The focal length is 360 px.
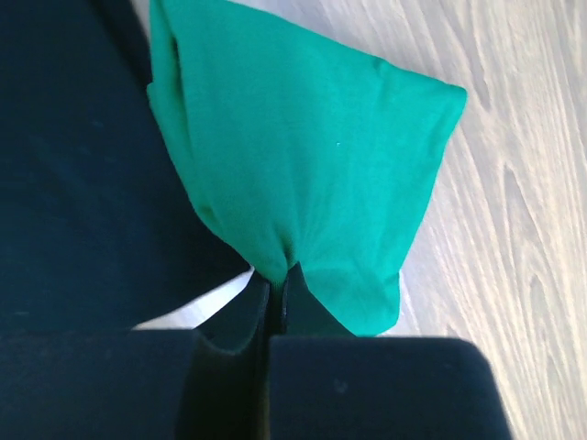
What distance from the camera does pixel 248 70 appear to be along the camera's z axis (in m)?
0.192

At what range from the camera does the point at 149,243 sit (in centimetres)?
18.9

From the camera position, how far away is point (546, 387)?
1.322 feet

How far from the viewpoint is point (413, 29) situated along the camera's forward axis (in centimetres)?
24.0

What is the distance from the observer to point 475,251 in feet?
1.039

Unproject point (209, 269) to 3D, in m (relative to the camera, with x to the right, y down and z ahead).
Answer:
(-0.050, 0.026, 0.210)

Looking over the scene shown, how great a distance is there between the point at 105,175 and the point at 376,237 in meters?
0.184

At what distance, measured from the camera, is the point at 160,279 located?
19.9 cm

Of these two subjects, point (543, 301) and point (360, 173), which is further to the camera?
point (543, 301)

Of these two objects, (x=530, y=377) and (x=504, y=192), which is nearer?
(x=504, y=192)

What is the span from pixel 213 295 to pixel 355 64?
0.200 meters

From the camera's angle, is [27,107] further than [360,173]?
No

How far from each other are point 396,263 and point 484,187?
0.098 metres

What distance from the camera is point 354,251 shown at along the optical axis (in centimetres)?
25.9

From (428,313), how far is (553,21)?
9.79 inches

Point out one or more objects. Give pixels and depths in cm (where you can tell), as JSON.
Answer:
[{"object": "black shirt", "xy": [73, 183], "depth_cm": 16.9}, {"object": "green shirt", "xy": [303, 156]}]

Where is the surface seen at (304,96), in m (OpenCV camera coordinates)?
(0.005, -0.075, 0.210)

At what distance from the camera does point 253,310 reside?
3.62 inches
